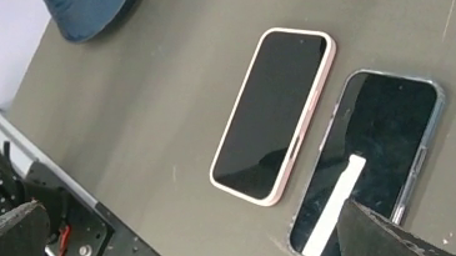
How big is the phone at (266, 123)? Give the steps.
Physical size ≈ 15.2 cm
Endpoints: (239, 196), (303, 30)
Size in pixels = √((303 - 239)² + (196 - 30)²) = 178 px
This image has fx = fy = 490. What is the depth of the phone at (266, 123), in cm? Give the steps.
Depth = focal length × physical size / size in pixels = 490 × 15.2 / 178 = 41.8 cm
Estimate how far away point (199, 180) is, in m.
0.46
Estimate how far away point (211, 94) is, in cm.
48.3
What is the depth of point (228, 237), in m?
0.42
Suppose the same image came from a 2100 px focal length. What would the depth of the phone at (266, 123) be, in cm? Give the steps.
Depth = focal length × physical size / size in pixels = 2100 × 15.2 / 178 = 179.3 cm
